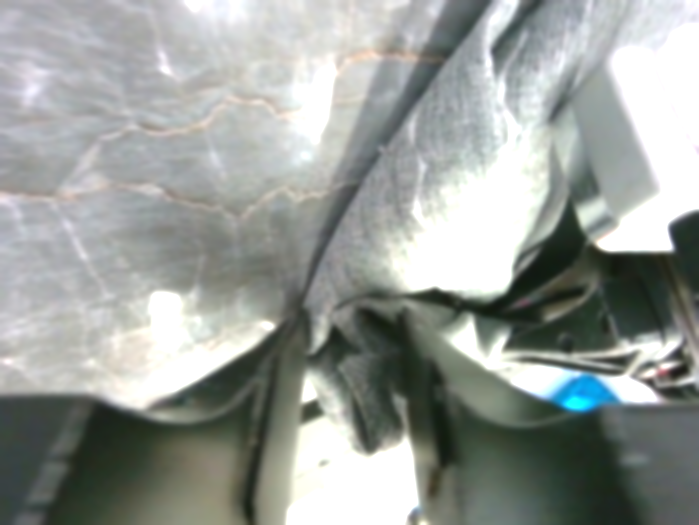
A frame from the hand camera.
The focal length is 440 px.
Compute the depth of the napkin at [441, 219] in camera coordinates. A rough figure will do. 13 centimeters.
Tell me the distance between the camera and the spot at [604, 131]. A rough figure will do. 10 centimeters.
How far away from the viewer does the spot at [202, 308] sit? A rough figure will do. 13 centimeters.
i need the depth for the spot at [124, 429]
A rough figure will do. 4 centimeters.
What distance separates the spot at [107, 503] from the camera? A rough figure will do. 4 centimeters.
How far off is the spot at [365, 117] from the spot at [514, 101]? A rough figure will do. 4 centimeters.
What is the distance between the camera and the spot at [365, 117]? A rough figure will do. 11 centimeters.
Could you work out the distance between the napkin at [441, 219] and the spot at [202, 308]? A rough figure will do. 7 centimeters.
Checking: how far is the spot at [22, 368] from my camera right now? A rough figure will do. 11 centimeters.
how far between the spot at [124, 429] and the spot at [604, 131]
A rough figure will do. 11 centimeters.
